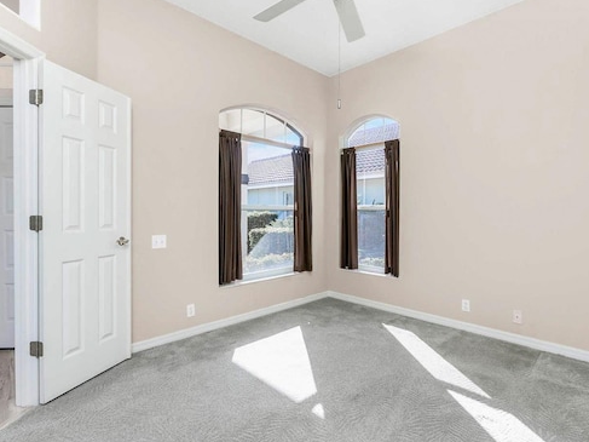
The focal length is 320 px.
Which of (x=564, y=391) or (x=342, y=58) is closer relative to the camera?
(x=564, y=391)

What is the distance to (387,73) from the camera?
3.91 meters

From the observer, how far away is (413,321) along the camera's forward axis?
11.9ft

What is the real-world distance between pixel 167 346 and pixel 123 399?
2.79 ft

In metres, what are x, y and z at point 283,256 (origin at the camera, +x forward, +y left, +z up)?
(4.54, 0.12, -0.48)

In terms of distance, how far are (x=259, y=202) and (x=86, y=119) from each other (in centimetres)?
210

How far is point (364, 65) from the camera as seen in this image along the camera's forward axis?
419cm

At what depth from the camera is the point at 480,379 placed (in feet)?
7.63

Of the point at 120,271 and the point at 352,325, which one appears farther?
the point at 352,325

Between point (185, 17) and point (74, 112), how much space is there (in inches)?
62.6

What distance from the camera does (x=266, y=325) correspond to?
12.0 feet

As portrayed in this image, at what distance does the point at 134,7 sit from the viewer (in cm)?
303

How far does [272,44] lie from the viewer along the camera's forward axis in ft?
12.7

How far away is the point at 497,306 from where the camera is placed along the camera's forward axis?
120 inches

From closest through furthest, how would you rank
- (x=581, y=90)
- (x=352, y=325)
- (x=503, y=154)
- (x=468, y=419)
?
1. (x=468, y=419)
2. (x=581, y=90)
3. (x=503, y=154)
4. (x=352, y=325)

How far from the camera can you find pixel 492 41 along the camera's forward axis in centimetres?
299

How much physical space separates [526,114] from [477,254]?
1430 mm

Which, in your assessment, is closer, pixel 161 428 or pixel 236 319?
pixel 161 428

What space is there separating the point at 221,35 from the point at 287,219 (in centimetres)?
233

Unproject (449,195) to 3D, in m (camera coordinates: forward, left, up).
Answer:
(3.39, -1.71, 0.28)

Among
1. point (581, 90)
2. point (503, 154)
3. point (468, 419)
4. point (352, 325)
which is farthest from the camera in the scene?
point (352, 325)

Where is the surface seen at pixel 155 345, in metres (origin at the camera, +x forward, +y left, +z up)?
(3.18, 1.26, -1.14)

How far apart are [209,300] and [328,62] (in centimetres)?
333
